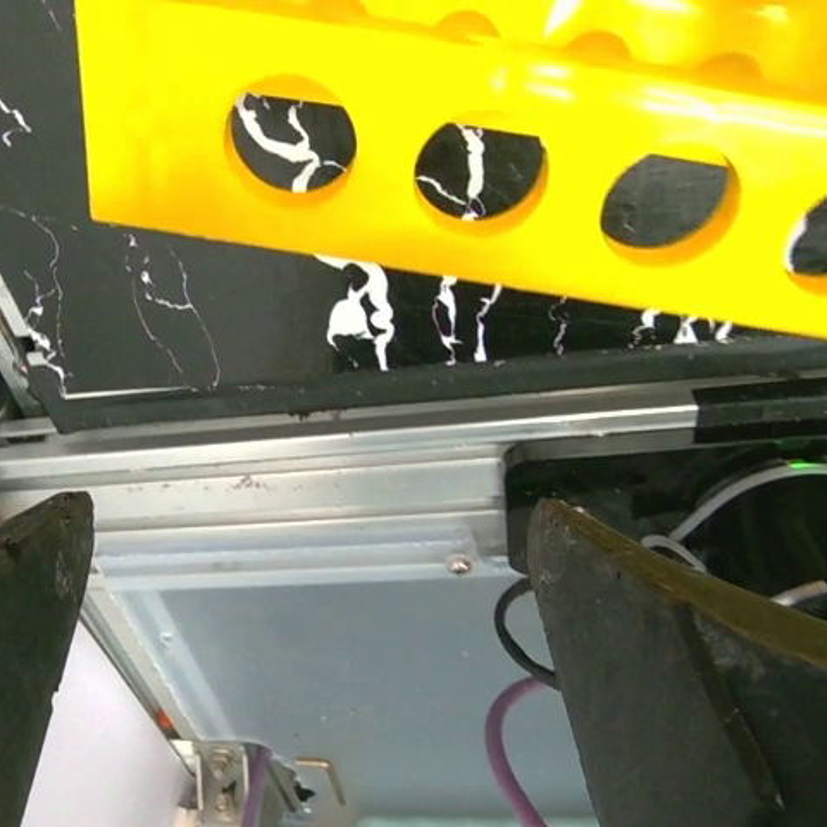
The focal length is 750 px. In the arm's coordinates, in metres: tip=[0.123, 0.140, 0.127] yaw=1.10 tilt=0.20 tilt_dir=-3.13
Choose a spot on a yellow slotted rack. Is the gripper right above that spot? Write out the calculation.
Yellow slotted rack: at (634, 78)
Going straight down, the gripper lands at: (344, 247)
Offset right in the image ≈ 0.047 m
Offset up in the image ≈ 0.078 m
Image right, in the arm's axes = (cos(yaw), sin(yaw)) = (cos(1.10), sin(1.10)) = (0.454, 0.891)
Image up, in the arm's axes = (-sin(yaw), cos(yaw)) = (-0.891, 0.454)
Move = offset right × image right + offset up × image up = 0.047 × (0.454, 0.891) + 0.078 × (-0.891, 0.454) = (-0.048, 0.077) m
Goal = tip + move = (0.123, 0.140) + (-0.048, 0.077) = (0.075, 0.217) m
Length of the move = √((-0.048)² + 0.077²) = 0.091 m
Lined up (within 0.02 m)? 0.091 ≥ 0.02, so no
